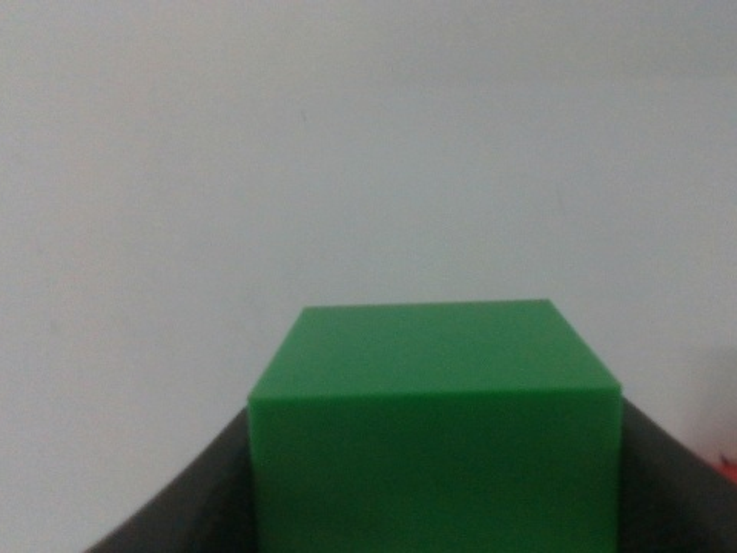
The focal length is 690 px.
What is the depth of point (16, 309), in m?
0.264
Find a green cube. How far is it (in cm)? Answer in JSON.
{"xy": [436, 409], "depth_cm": 10.2}
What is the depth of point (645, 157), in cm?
26.7
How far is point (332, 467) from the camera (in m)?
0.102
